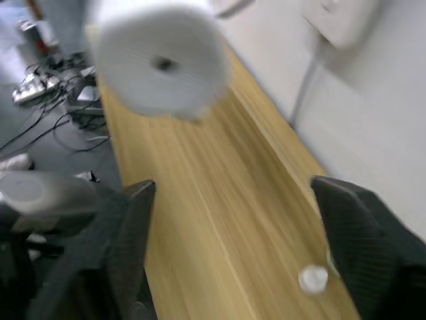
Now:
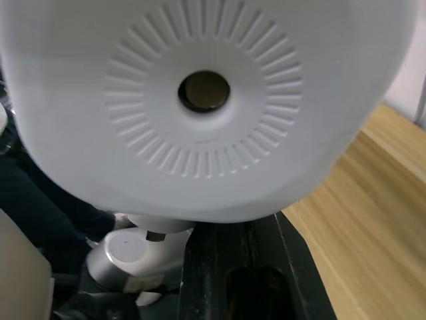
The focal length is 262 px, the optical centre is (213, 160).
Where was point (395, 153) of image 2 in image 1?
[272, 140]
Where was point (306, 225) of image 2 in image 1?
[196, 184]
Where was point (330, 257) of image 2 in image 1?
[209, 210]
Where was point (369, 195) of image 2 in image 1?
[247, 167]
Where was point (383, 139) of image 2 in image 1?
[266, 129]
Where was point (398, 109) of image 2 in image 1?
[281, 109]
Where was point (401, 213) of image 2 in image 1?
[265, 183]
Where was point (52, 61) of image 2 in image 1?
out of view
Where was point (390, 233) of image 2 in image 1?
[255, 197]
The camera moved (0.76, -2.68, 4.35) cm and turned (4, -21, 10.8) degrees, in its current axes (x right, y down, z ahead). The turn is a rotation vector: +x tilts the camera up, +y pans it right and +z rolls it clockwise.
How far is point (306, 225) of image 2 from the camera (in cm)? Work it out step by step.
Match in image 1: (196, 184)
Lens distortion: small
Without the rotation = (196, 184) rotated by (-4, 21, -10.8) degrees = (301, 198)
Parallax in y = 198 − 225 = -27 px
Pixels from centre = 198 − 160 = 38 px
Depth = (focal length × move down − pixels from centre × move ahead) / parallax = (262 × (-2.68) − 38 × 4.35) / (-27) = (-702.16 − 165.3) / (-27) = -867.46 / (-27) = 32.1 cm
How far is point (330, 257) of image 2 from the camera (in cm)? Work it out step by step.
Match in image 1: (209, 210)
Lens distortion: small
Without the rotation = (209, 210) rotated by (-4, 21, -10.8) degrees = (322, 224)
Parallax in y = 224 − 257 = -33 px
Pixels from centre = 224 − 160 = 64 px
Depth = (focal length × move down − pixels from centre × move ahead) / parallax = (262 × (-2.68) − 64 × 4.35) / (-33) = (-702.16 − 278.4) / (-33) = -980.56 / (-33) = 29.7 cm
